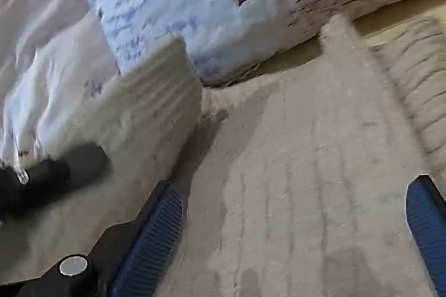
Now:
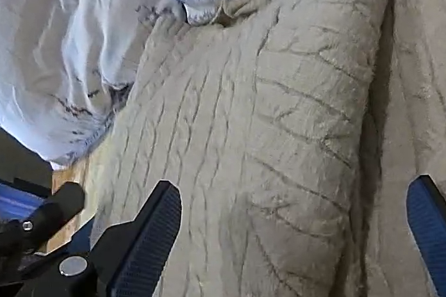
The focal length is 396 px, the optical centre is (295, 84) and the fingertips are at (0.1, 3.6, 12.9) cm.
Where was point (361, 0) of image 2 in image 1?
[290, 107]
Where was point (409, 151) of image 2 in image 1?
[318, 224]
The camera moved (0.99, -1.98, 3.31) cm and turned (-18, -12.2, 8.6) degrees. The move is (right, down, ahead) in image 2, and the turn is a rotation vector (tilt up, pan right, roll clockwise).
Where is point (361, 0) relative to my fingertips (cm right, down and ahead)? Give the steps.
Match in image 1: (290, 107)
Lens distortion: small
Without the rotation = (290, 107) rotated by (18, 12.2, -8.6) degrees = (371, -27)
Disparity in y = -27 − 0 = -27 px
Pixels from centre = -27 − 84 = -111 px
Depth = (focal length × move down − pixels from centre × move ahead) / disparity = (396 × (-1.98) − (-111) × 3.31) / (-27) = (-784.08 − (-367.41)) / (-27) = -416.67 / (-27) = 15.4 cm
Right of the camera = (x − centre x) × depth / focal length = (361 − 295) × 15.4 / 396 = 2.6 cm
Down from the camera = (y − centre y) × depth / focal length = (0 − 84) × 15.4 / 396 = -3.3 cm
From the fingertips = (right, down, depth) − fingertips = (2.6, -3.3, 15.4) − (0.1, 3.6, 12.9) = (2.5, -6.9, 2.5) cm
If I closed now, would that point be between the fingertips? no
